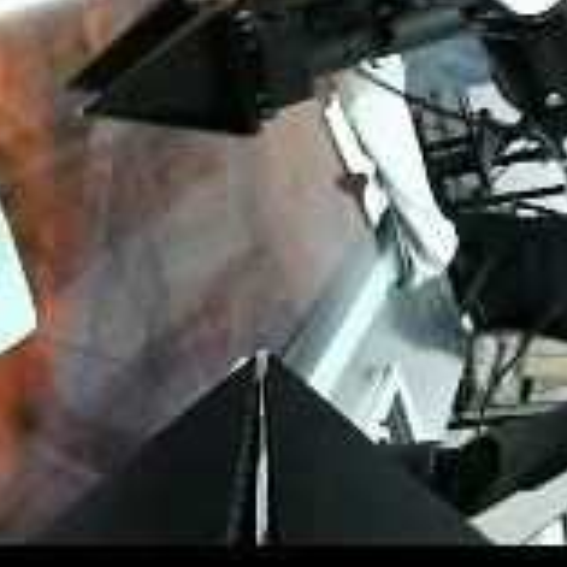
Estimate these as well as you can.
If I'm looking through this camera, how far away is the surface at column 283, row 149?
It's 84.5 cm away.
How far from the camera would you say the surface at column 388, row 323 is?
The surface at column 388, row 323 sits about 104.6 cm away.
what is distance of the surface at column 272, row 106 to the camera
50.3 cm from the camera.
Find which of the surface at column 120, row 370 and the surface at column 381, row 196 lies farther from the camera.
Looks like the surface at column 381, row 196.
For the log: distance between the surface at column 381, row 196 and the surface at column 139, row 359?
approx 54.0 cm
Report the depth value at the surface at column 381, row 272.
It's roughly 104.6 cm from the lens.
